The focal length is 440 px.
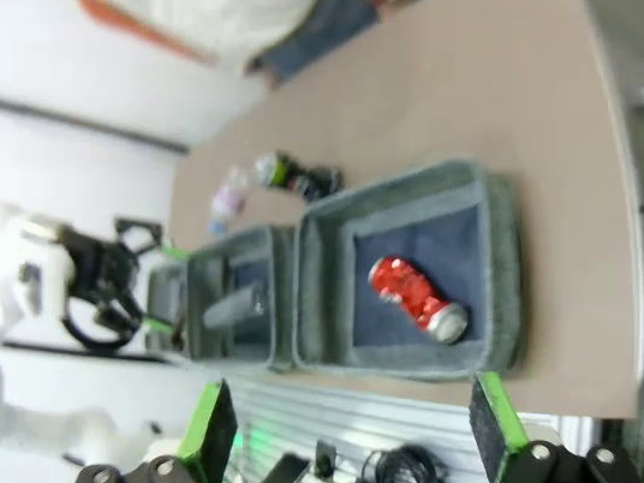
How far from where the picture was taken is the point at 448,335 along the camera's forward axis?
17.53 inches

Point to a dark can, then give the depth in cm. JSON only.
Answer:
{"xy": [303, 182], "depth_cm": 65.4}

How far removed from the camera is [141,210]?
179.8cm

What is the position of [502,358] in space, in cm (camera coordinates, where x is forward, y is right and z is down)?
(38.8, 17.5, 11.3)

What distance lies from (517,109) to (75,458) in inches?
41.09

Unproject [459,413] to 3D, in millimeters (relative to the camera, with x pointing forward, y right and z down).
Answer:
(594, 205, 256)

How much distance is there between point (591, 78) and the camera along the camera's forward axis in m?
0.391

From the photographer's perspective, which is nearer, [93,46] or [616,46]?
[616,46]

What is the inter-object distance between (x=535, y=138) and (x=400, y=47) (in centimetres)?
29.4

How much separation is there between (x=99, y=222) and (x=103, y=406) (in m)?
0.733

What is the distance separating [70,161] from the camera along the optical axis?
163.4 centimetres

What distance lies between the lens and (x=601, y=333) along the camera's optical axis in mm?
350

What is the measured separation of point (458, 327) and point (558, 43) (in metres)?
0.354

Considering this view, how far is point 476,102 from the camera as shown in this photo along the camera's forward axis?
0.512 metres

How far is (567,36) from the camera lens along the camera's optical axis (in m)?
0.417

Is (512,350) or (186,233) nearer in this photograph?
(512,350)

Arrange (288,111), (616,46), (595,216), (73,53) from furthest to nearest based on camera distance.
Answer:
(73,53) > (616,46) > (288,111) > (595,216)

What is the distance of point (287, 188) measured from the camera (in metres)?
0.647
